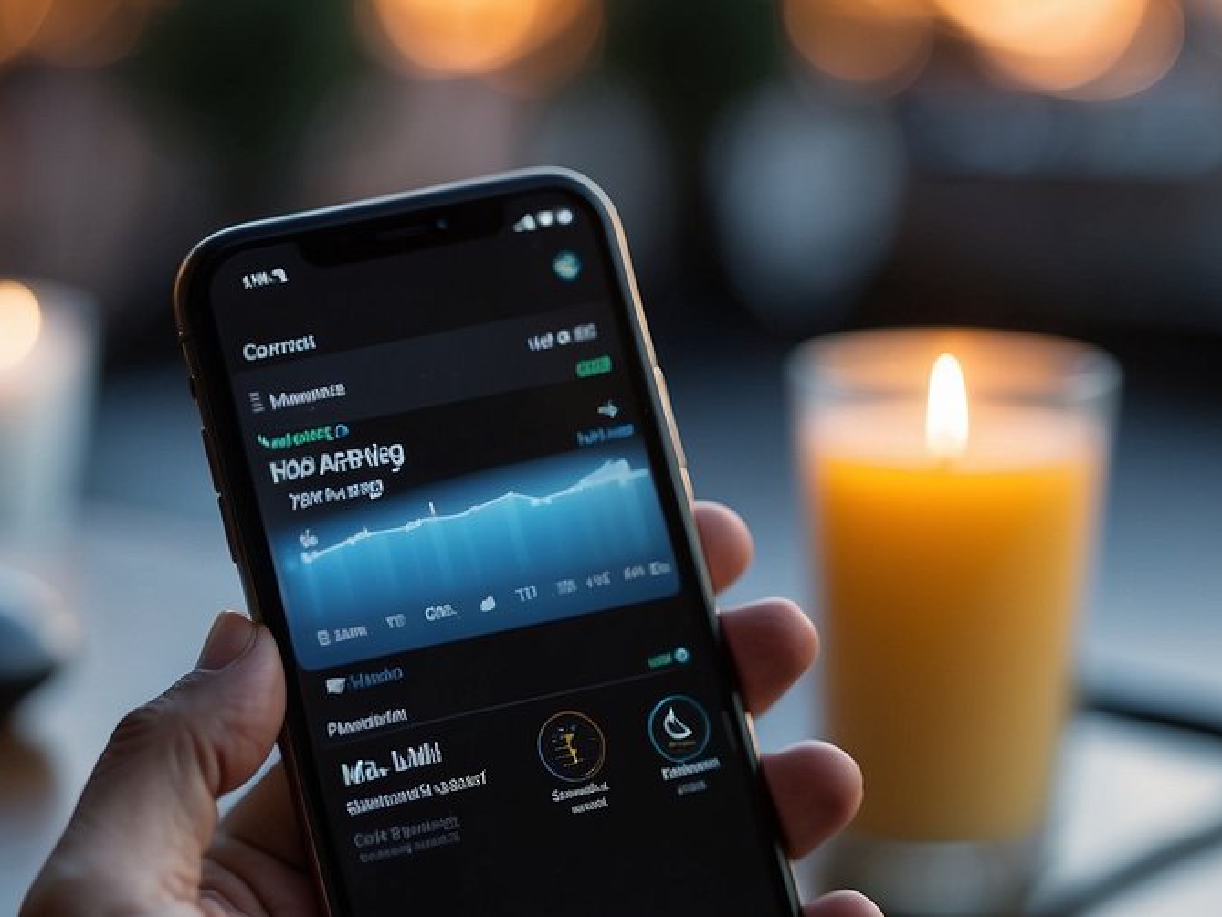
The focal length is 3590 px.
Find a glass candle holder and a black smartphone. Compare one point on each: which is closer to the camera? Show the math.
Glass candle holder: pixel (948, 594), depth ≈ 68.3 cm
Black smartphone: pixel (503, 674), depth ≈ 56.5 cm
Depths: 56.5 < 68.3
Closer to the camera: black smartphone
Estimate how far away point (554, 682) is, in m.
0.567
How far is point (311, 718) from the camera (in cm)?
55.4
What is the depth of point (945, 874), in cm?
69.4
